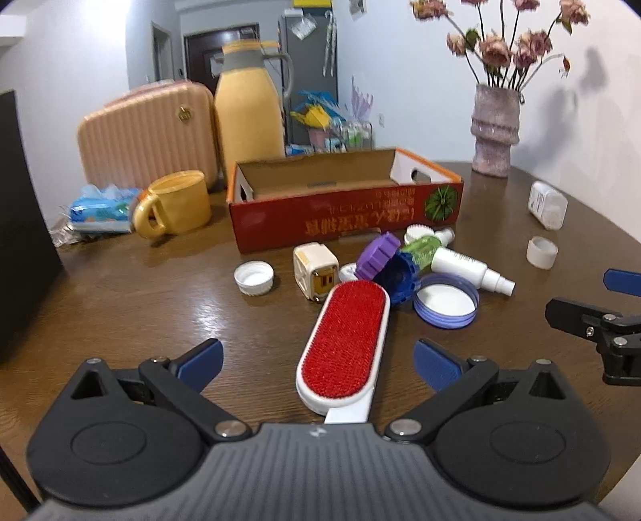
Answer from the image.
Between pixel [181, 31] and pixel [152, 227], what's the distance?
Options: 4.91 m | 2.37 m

4.91 m

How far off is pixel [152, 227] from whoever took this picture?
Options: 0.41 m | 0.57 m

0.41 m

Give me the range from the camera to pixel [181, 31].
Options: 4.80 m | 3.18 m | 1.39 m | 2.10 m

3.18 m

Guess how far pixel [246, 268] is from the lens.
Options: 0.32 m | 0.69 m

0.32 m

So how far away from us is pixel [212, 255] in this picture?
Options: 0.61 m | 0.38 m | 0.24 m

0.38 m

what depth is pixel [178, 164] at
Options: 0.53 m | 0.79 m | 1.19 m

0.53 m

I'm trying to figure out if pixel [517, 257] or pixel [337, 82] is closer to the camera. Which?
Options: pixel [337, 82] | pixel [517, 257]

pixel [517, 257]

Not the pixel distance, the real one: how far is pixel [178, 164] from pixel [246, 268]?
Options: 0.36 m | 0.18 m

0.36 m

